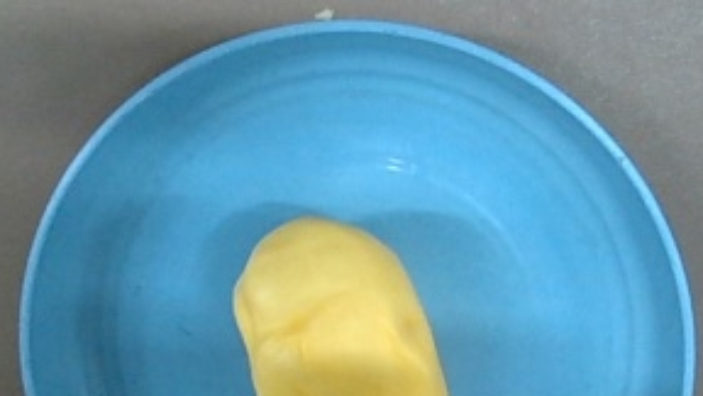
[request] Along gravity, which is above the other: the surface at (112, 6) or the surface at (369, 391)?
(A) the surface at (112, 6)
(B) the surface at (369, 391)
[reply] (B)
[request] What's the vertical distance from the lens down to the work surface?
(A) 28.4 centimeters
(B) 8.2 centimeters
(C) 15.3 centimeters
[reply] (A)
